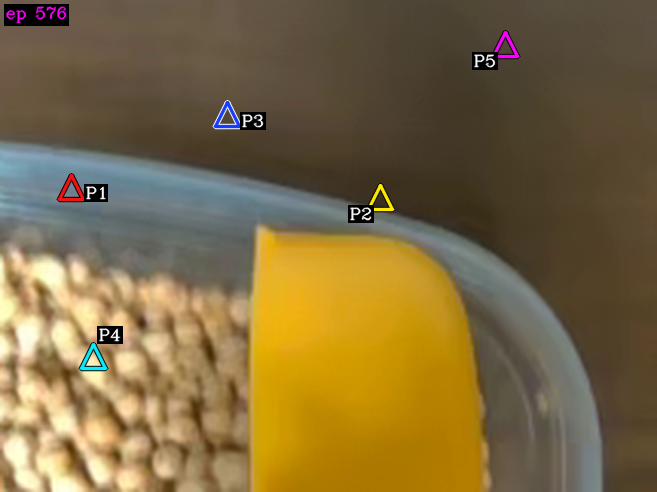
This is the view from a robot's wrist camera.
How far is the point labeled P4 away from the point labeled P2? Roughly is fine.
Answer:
About 11cm
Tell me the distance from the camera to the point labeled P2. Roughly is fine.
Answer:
About 28cm
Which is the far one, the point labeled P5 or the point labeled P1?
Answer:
The point labeled P5
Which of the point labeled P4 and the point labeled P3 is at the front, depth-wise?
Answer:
The point labeled P4
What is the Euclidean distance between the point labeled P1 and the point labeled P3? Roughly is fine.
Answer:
About 10cm
